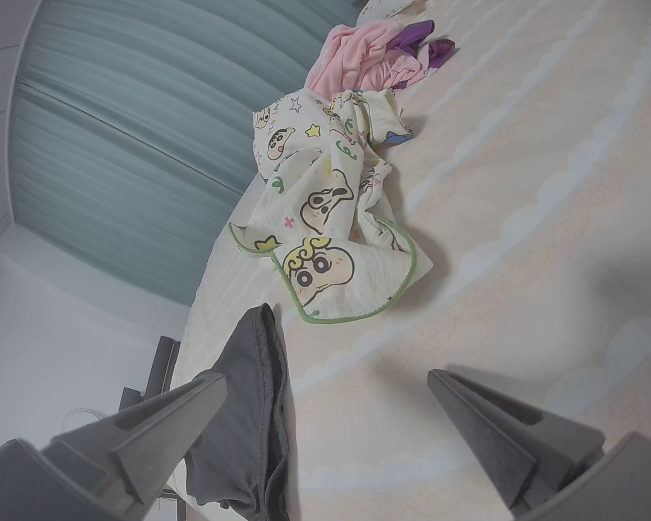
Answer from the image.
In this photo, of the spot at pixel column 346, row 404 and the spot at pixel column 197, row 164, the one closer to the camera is the spot at pixel column 346, row 404.
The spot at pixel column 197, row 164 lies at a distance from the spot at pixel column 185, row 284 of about 1.35 m.
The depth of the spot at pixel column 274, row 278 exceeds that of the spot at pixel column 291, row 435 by 0.16 m.
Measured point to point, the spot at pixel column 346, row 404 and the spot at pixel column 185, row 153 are 1.80 m apart.
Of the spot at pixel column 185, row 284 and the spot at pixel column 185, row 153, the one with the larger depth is the spot at pixel column 185, row 284.
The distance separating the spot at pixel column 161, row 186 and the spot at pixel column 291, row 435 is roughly 1.94 m.
